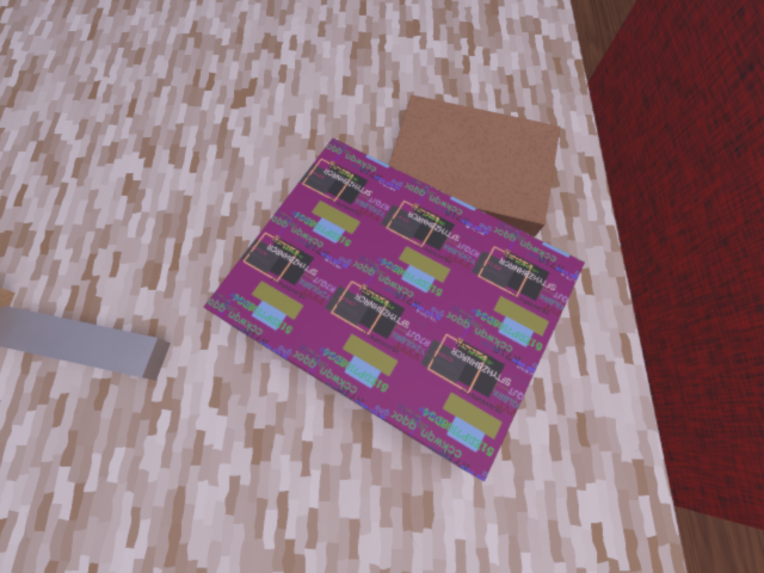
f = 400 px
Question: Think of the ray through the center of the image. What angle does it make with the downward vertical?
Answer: 19°.

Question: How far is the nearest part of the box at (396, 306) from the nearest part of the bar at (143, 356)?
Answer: 6.1cm.

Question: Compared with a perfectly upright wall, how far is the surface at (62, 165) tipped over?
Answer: 90°.

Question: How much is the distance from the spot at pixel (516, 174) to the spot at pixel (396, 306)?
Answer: 18.7cm.

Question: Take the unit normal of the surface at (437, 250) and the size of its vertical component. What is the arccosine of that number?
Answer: 0°.

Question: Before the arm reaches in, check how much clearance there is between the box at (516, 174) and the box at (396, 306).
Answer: 0.4cm.

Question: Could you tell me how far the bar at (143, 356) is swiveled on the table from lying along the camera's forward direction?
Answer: 78°.

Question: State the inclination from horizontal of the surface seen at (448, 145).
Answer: 0°.

